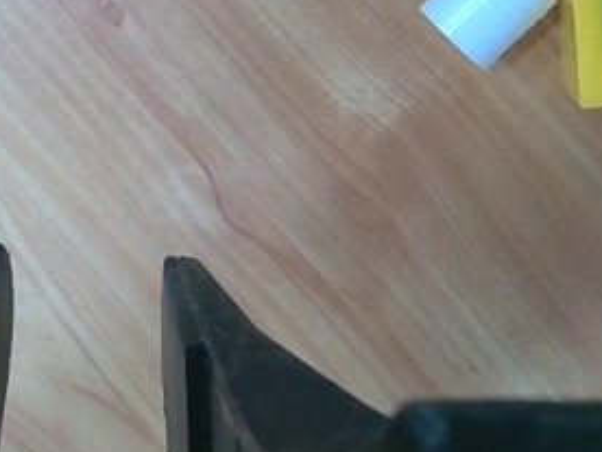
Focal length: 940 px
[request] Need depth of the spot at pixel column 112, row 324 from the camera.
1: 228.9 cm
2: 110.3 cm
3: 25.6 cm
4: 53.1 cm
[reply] 3
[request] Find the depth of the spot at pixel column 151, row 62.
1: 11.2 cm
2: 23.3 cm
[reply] 2
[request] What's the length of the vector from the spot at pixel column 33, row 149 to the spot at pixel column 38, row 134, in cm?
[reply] 0.4 cm
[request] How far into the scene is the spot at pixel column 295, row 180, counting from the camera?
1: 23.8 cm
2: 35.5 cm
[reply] 1
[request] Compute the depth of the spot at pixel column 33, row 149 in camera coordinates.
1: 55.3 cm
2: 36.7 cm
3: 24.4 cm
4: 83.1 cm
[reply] 3
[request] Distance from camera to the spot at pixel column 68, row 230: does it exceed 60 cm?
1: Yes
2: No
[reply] 2
